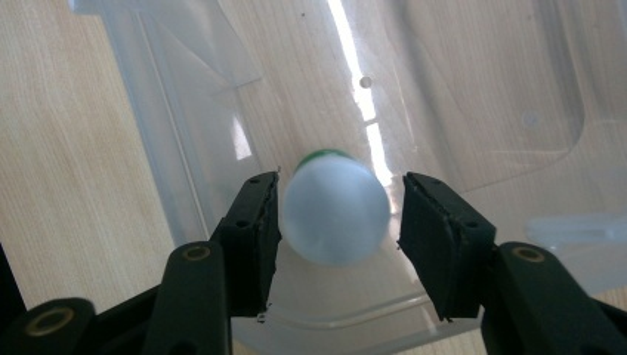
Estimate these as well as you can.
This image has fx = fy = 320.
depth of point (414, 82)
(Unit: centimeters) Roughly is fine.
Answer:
17 cm.
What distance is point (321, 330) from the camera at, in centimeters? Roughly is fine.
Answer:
18 cm.
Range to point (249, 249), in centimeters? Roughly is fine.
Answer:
7 cm.
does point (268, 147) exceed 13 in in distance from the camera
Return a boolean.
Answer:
False
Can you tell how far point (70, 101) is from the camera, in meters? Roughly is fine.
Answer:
0.17 m.
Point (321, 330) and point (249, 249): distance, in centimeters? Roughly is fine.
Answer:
13 cm.
